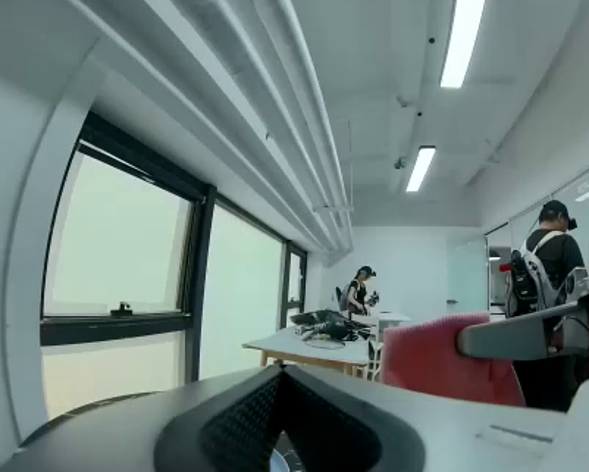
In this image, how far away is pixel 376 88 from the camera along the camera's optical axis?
2.275 meters

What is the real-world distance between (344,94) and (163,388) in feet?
10.687

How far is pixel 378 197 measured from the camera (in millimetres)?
4786

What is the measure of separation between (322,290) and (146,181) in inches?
142.28

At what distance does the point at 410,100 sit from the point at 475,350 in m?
3.081

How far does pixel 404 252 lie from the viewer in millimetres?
4293

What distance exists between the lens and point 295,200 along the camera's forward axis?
89.09 inches

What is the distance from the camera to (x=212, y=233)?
1.558 metres

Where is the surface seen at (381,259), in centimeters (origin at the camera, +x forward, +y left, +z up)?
(434.4, -176.4, -46.0)

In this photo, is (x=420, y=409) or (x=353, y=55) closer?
(x=420, y=409)

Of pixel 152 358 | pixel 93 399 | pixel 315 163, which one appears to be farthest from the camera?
pixel 315 163

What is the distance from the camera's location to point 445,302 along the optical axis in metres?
3.799

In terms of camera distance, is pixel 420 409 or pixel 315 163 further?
pixel 315 163

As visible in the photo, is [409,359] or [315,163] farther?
[315,163]

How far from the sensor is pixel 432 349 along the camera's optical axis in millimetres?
168

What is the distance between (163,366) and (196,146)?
1238 mm

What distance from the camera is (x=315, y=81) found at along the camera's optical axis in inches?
34.78

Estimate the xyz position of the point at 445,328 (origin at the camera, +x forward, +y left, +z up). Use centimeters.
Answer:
(17.0, -13.9, -8.1)

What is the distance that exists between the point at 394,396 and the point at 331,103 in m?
3.079

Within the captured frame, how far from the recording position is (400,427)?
0.164 feet

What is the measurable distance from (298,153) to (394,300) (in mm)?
3666

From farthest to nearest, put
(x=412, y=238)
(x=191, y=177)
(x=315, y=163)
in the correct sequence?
(x=412, y=238) > (x=315, y=163) > (x=191, y=177)

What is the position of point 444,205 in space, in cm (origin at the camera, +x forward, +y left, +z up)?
(441.5, -329.1, 72.2)
